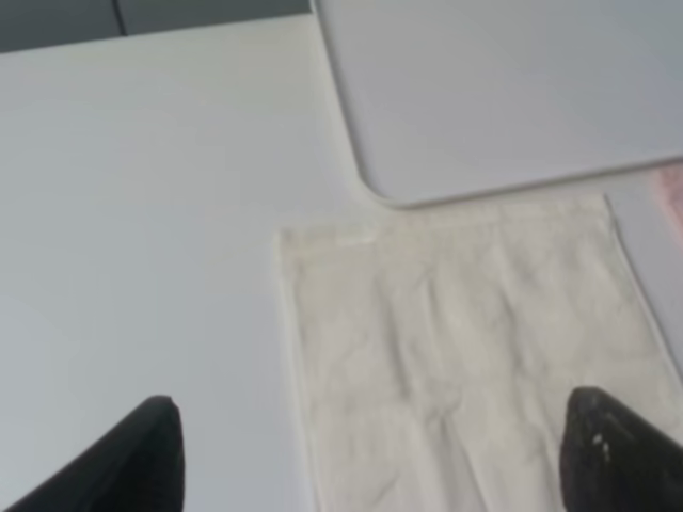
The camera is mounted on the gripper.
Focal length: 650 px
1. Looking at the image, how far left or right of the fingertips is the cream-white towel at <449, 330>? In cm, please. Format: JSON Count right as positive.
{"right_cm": 6.8}
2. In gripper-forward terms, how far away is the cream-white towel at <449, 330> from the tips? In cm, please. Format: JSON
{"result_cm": 28.5}
